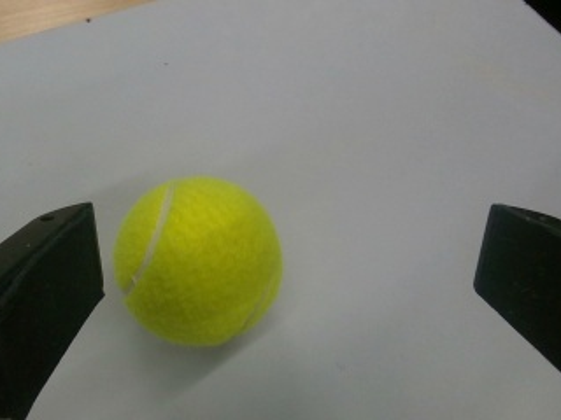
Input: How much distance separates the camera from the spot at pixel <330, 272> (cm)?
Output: 20.9 centimetres.
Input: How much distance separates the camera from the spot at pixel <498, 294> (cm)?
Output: 9.3 centimetres.
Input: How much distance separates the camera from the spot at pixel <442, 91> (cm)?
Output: 30.1 centimetres.
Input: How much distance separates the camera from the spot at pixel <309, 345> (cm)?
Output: 18.8 centimetres.
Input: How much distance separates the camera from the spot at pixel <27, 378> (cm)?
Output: 6.2 centimetres.
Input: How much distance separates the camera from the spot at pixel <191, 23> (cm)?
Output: 25.3 centimetres.
